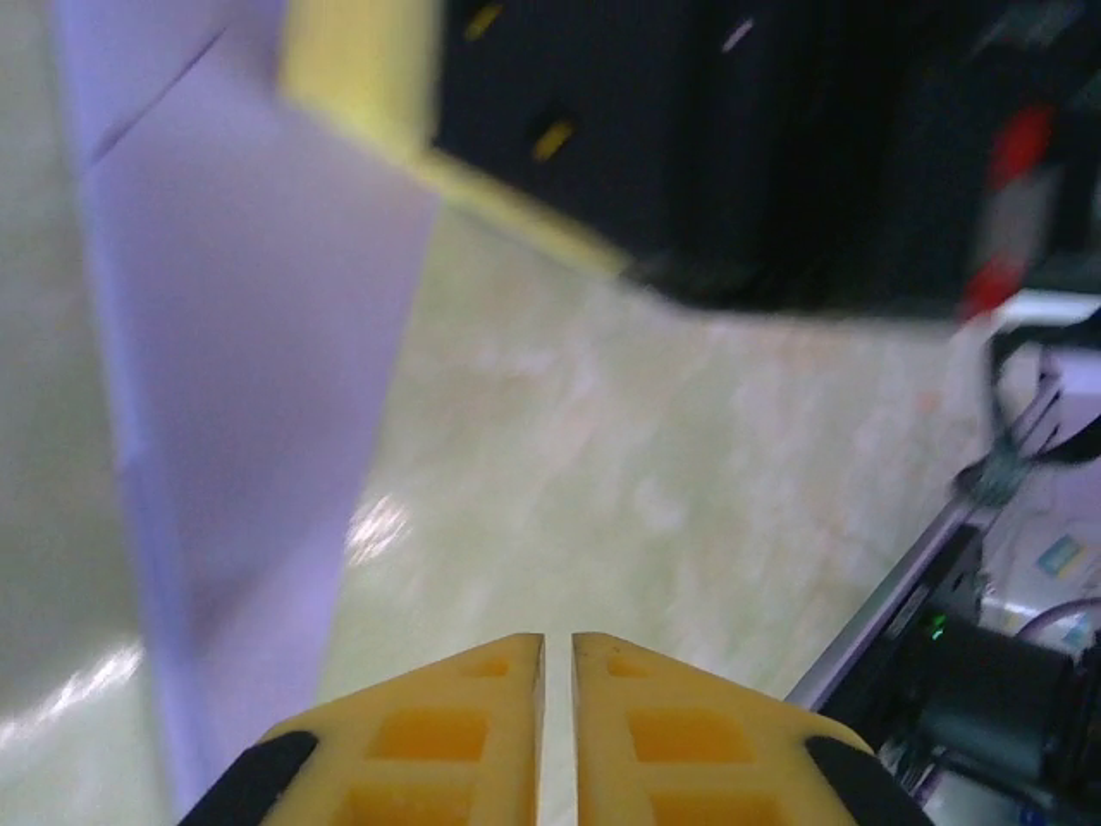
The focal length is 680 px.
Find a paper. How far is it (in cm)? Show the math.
Location: (243, 345)
Edge pixels: (112, 408), (391, 367)
Apparent span = √((391 - 112)² + (408 - 367)²) = 282 px
Physical span ≈ 4.6 cm
Distance from the camera = focal length · physical span / apparent span = 680 · 4.6 / 282 = 11.1 cm
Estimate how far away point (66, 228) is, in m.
0.093
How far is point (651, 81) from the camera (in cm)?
8.2
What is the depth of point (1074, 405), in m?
0.530
